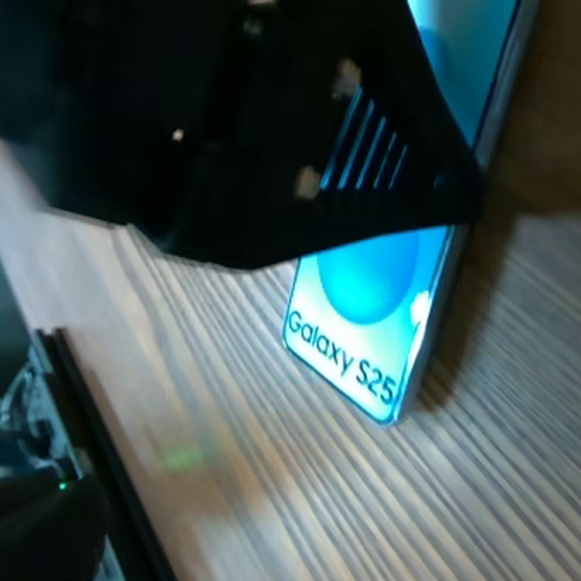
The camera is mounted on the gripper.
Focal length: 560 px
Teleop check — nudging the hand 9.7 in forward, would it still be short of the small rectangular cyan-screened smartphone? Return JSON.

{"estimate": false}

